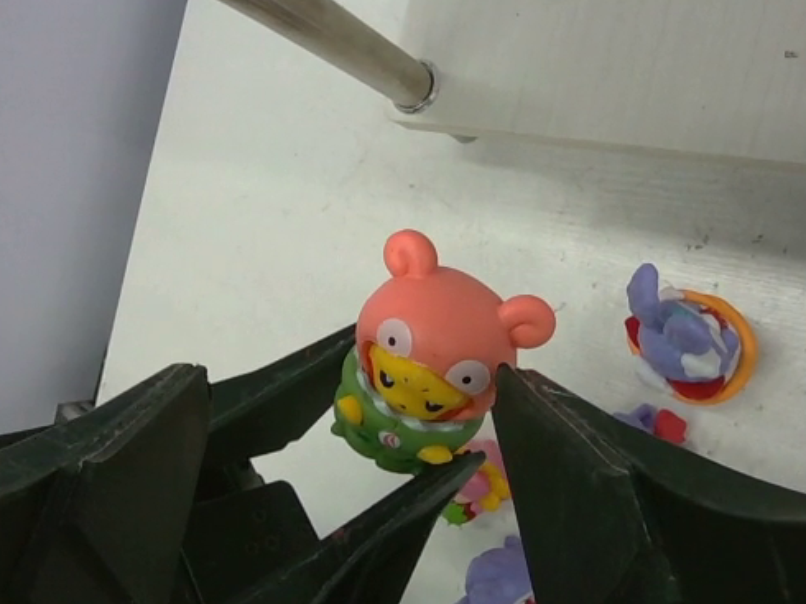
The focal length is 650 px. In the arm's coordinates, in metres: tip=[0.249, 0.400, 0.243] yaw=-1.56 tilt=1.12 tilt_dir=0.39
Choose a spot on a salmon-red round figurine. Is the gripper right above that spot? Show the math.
Salmon-red round figurine: pixel (435, 329)
Going straight down, the gripper lands at: (620, 345)
Gap right in the image: about 0.015 m (as if seen from straight overhead; perspective puts the point's pixel left of the landing spot)
Gap up in the image: about 0.005 m
Image right, in the arm's axes = (cos(yaw), sin(yaw)) = (cos(-1.56), sin(-1.56)) = (0.011, -1.000)
Image up, in the arm's axes = (-sin(yaw), cos(yaw)) = (1.000, 0.011)
Move = gap right * image right + gap up * image up = 0.015 * (0.011, -1.000) + 0.005 * (1.000, 0.011) = (0.005, -0.015) m
New position = tip + move = (0.249, 0.400) + (0.005, -0.015) = (0.254, 0.385) m
Distance to move = sqrt(0.005^2 + (-0.015)^2) = 0.016 m
Lined up (within 0.02 m)? 0.016 < 0.02, so yes
